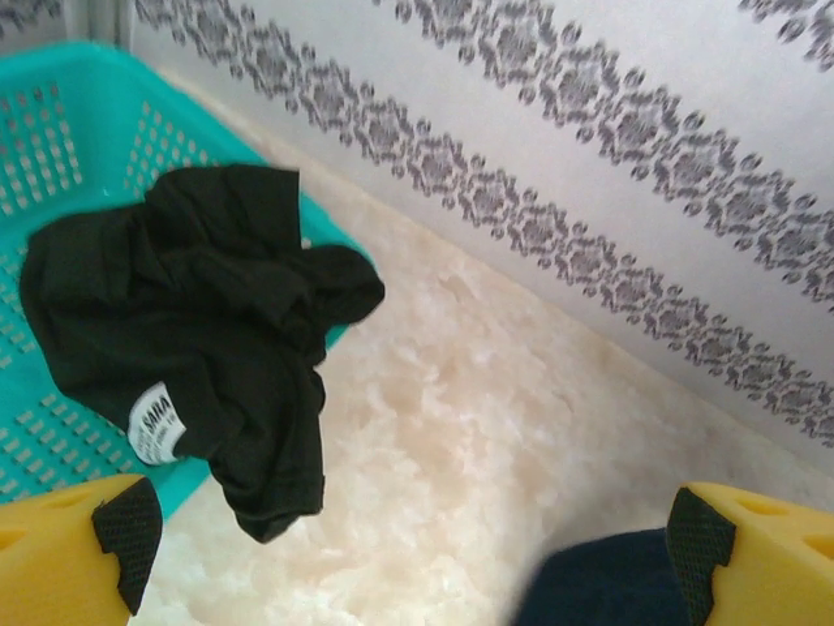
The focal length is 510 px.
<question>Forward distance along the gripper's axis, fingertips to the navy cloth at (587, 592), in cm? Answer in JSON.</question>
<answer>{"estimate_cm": 17.9}</answer>
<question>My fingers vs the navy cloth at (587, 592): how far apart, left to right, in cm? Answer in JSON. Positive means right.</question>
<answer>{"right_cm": 12.9}</answer>
